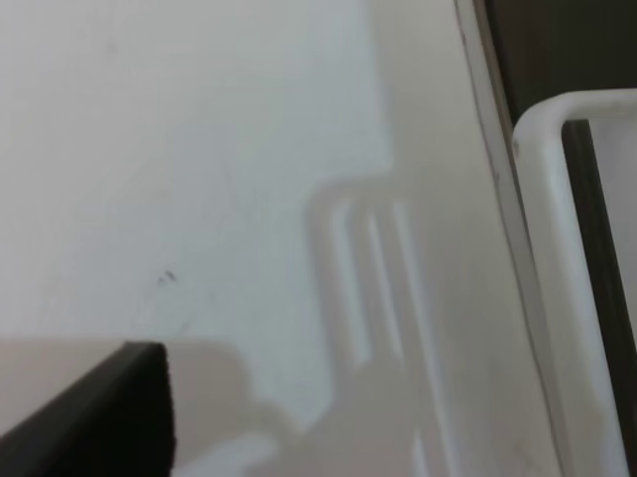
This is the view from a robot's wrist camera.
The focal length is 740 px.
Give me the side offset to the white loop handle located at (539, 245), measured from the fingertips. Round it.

right: 2cm

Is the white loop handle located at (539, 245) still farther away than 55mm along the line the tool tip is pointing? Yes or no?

no

